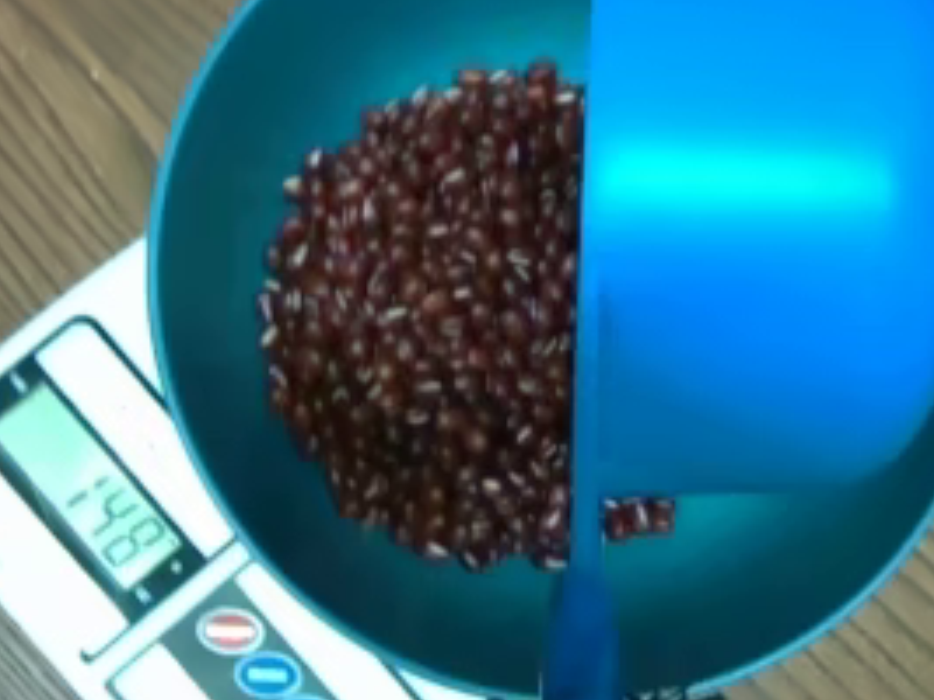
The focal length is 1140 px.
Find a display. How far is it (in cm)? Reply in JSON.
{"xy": [47, 446], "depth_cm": 27.7}
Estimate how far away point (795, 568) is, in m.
0.245
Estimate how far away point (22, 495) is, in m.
0.276
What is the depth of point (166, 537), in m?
0.279
